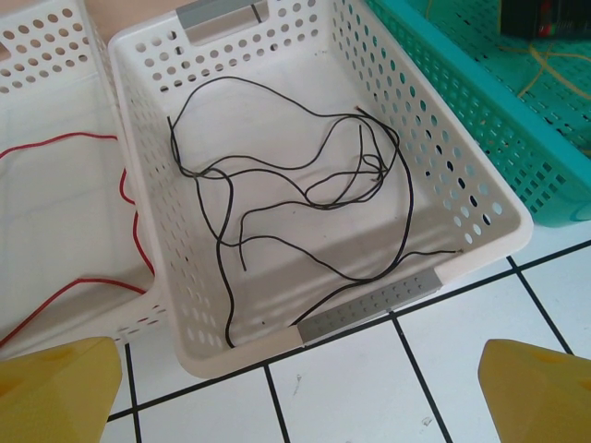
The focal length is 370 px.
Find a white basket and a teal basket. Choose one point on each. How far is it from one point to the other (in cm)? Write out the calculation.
White basket: at (327, 54), depth ≈ 37.8 cm
Teal basket: at (534, 136), depth ≈ 20.0 cm
Gap across the image ≈ 16.0 cm
Depth gap = 37.8 − 20.0 = 17.8 cm
Distance = √(gap across the image² + depth gap²) = √(16.0² + 17.8²) = 23.9 cm
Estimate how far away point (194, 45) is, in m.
0.34
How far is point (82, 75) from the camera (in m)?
0.41
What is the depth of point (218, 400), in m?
0.26
